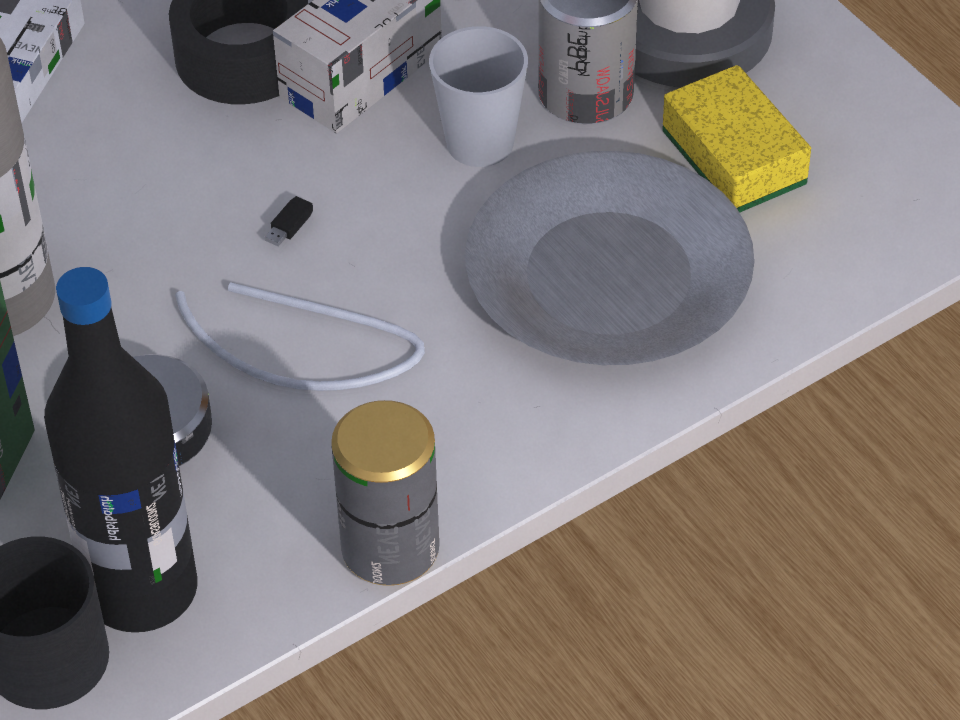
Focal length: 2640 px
[request] Give the depth of the plate at pixel <609, 258> relative to the camera. Measure in centimeters. Roughly is fine. Just the number.
[reply] 194
[request] depth of the spot at pixel <547, 48> relative to the bottle at pixel <118, 466>, how much more
Measure in centimeters. Roughly is fine. Just the number.
[reply] 39
[request] Depth reading at the cup at pixel <479, 92> (centimeters)? Roughly is fine. Just the number.
[reply] 193
